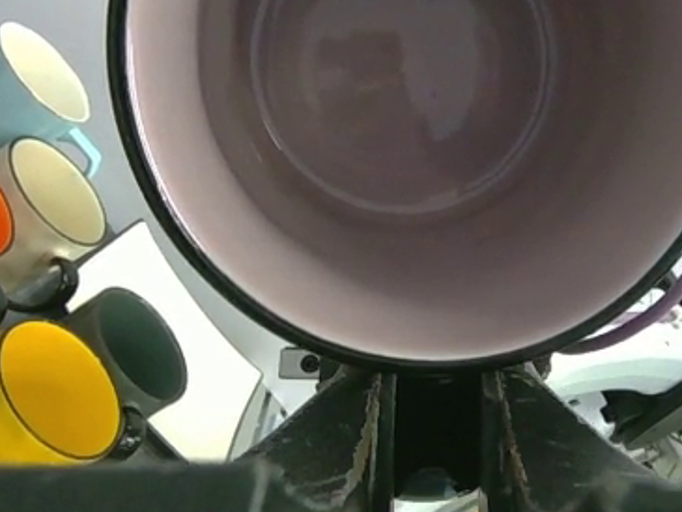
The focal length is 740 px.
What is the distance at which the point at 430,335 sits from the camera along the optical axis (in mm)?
115

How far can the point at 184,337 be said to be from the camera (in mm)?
747

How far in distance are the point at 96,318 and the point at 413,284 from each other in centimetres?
40.5

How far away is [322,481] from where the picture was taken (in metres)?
0.07

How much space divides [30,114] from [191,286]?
31.4cm

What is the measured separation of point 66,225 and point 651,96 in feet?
1.56

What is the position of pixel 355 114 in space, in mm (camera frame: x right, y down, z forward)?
(3, -28, 148)

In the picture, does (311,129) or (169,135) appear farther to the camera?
(311,129)

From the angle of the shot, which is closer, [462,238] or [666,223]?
[666,223]

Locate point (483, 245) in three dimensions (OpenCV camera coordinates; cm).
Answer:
(2.7, -0.2, 13.9)

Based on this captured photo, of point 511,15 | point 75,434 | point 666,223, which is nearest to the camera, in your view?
point 666,223

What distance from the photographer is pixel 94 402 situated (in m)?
0.45

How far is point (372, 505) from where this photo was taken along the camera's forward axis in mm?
89

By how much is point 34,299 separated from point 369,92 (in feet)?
1.43

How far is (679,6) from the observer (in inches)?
4.24

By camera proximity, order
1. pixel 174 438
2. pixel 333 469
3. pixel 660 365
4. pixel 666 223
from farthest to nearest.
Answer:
pixel 174 438
pixel 660 365
pixel 666 223
pixel 333 469

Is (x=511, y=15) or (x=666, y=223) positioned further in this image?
(x=511, y=15)

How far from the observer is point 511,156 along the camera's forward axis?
14.8 centimetres

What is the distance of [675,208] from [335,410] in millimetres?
60

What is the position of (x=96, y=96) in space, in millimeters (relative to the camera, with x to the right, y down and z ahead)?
(-236, -157, 754)

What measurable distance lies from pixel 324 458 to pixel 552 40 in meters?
0.10

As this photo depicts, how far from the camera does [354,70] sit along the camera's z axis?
146 millimetres

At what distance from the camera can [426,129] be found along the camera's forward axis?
149 millimetres
